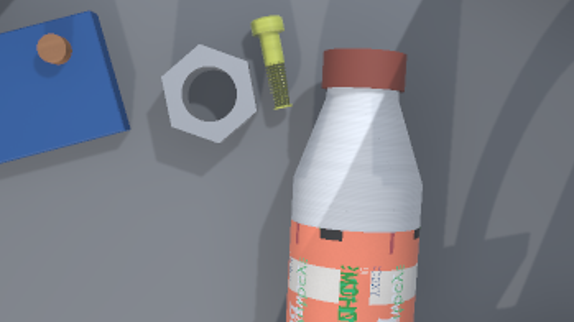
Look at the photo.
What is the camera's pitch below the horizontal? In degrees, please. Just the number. 87
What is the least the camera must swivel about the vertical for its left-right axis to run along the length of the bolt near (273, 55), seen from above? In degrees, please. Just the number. 79
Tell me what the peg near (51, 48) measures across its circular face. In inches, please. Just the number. 0.4
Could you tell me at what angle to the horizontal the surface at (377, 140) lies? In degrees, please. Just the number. 23
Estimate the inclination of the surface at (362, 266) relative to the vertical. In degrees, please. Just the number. 88
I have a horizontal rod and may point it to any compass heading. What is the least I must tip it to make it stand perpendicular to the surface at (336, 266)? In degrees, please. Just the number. 70
